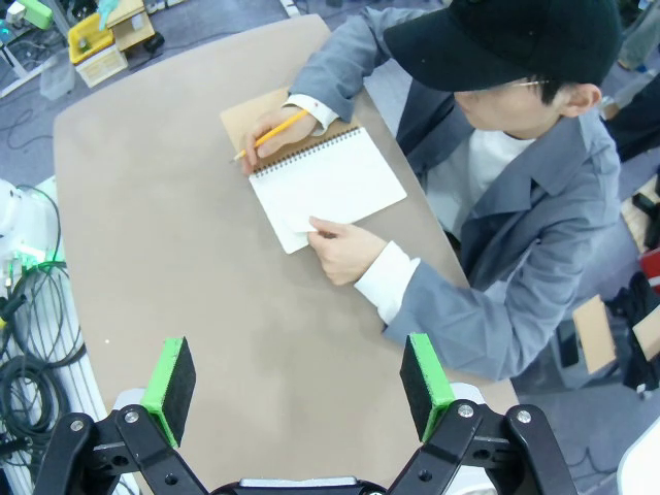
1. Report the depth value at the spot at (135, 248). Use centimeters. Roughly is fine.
54 cm
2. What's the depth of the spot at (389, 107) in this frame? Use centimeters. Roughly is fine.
164 cm
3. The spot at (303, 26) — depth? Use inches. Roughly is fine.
26 in
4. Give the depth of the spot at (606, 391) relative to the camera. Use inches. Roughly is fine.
53 in
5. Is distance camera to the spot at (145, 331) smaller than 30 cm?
no
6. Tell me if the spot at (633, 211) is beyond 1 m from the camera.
yes
